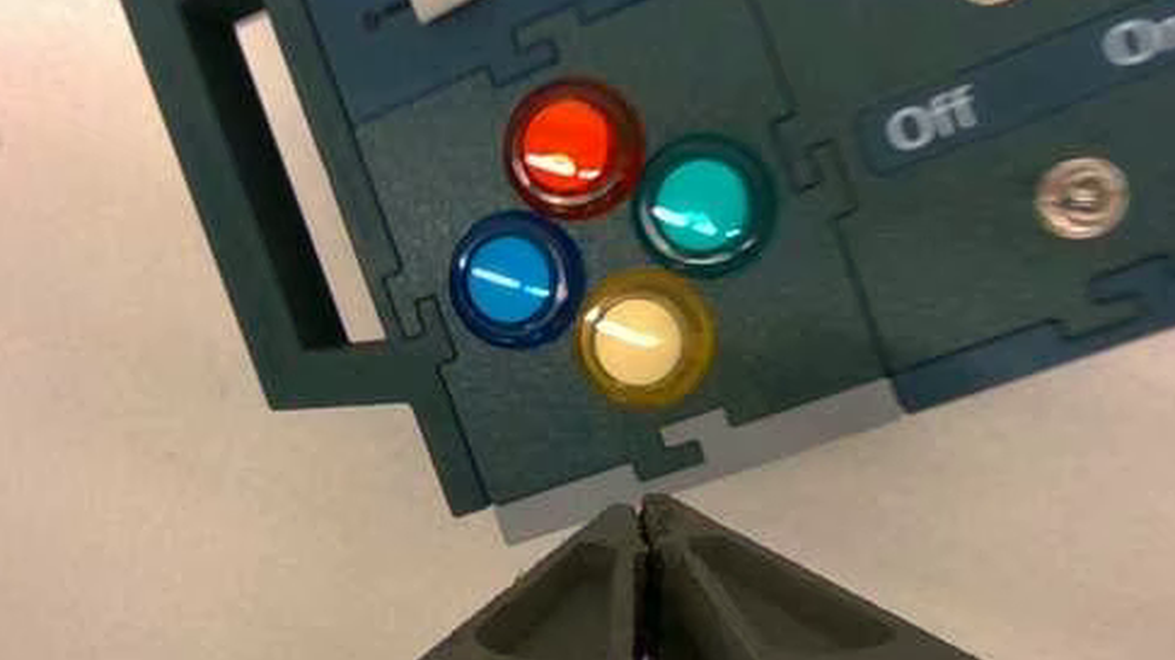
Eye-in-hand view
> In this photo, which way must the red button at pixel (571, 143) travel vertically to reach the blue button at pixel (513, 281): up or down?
down
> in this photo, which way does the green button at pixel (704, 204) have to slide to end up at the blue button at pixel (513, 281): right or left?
left
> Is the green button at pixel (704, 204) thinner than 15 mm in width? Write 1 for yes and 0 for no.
0
